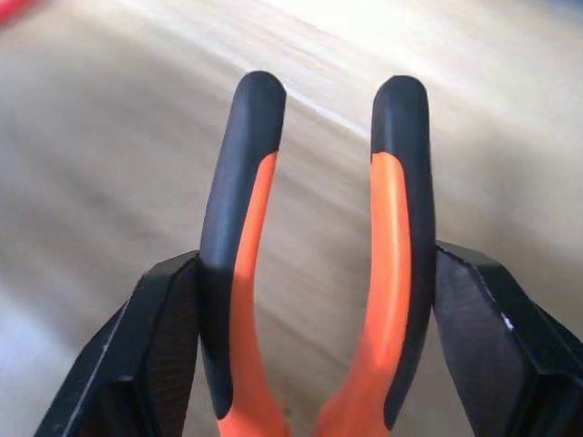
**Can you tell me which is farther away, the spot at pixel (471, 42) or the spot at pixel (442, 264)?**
spot at pixel (471, 42)

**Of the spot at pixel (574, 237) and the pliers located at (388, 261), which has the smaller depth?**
pliers located at (388, 261)

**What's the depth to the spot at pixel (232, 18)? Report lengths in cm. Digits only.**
19.1

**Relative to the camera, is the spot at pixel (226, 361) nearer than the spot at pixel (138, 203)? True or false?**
True.

